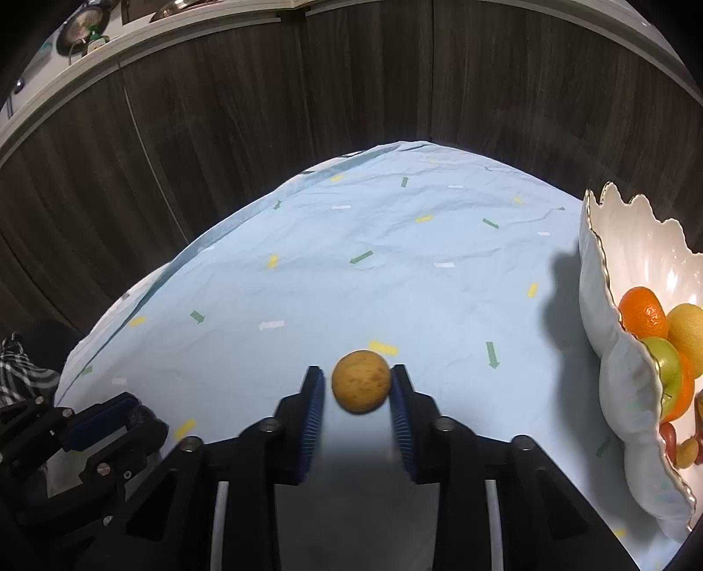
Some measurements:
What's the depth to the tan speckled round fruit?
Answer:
about 105mm
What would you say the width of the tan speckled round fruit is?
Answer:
about 25mm
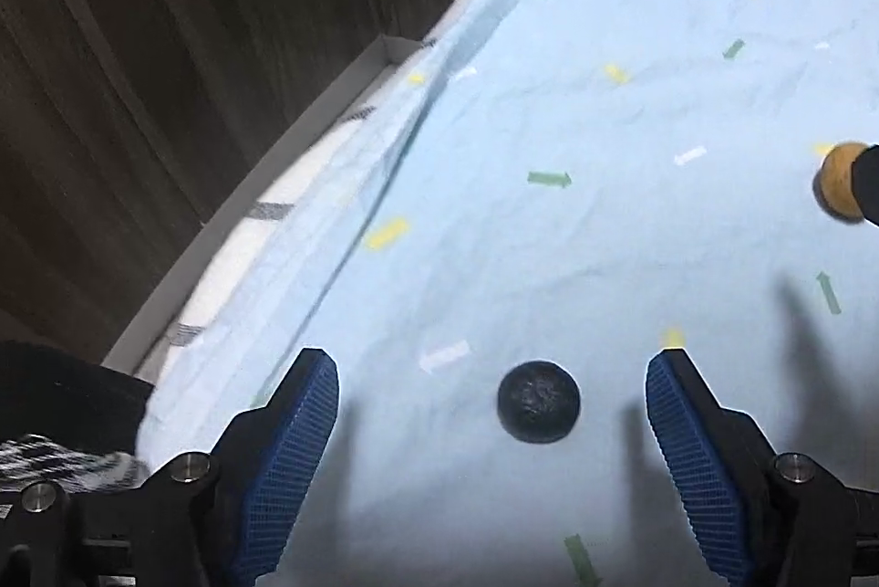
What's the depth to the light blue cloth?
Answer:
about 208mm
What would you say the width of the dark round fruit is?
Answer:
about 22mm
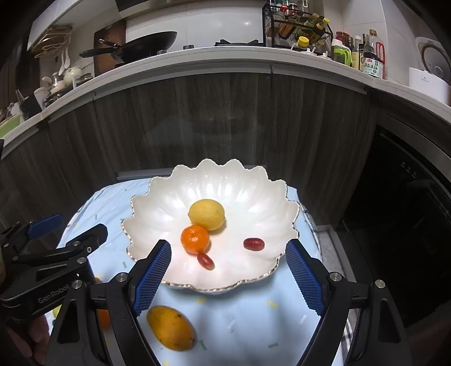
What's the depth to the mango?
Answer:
about 151mm
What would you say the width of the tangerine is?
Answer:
about 46mm
